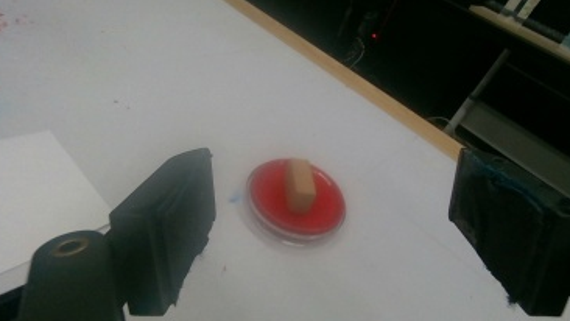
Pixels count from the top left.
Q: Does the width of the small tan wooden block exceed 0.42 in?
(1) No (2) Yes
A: (2) Yes
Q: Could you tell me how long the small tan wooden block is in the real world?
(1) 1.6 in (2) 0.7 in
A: (1) 1.6 in
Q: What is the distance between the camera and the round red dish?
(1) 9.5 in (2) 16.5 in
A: (1) 9.5 in
